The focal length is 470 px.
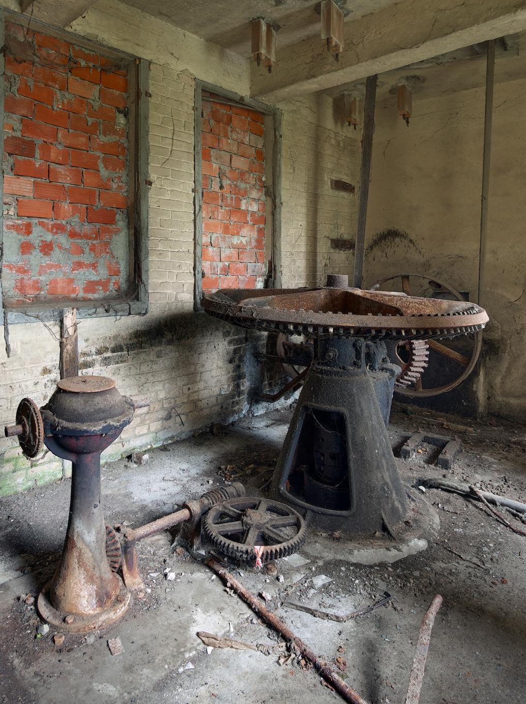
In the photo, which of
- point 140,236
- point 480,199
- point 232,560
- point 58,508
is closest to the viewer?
point 232,560

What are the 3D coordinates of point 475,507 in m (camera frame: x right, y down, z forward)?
(1.28, 0.93, 2.93)

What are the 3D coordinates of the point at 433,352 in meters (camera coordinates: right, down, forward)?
(1.66, 0.00, 4.61)

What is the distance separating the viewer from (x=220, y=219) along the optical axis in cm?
407

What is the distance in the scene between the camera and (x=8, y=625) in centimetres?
196

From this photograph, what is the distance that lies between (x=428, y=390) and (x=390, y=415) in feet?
1.49

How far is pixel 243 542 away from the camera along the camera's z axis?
2329mm

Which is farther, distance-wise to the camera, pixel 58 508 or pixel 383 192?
pixel 383 192

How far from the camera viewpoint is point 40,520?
2.69m

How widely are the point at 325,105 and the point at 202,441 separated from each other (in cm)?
362

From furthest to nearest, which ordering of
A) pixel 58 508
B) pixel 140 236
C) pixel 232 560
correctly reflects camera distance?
pixel 140 236 → pixel 58 508 → pixel 232 560

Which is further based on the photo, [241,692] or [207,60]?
[207,60]

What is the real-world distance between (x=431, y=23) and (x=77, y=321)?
3.12m

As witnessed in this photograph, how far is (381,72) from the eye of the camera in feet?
12.6

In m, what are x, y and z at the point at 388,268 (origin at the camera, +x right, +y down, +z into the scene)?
(1.43, -0.97, 5.33)

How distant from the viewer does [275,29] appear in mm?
3519

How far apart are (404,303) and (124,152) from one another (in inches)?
92.3

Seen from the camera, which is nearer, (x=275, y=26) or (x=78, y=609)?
(x=78, y=609)

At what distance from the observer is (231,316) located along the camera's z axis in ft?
7.73

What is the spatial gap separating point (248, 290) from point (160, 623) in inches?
73.8

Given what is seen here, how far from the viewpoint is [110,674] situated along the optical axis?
1750 millimetres

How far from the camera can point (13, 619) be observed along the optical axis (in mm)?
1991

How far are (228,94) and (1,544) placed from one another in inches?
143
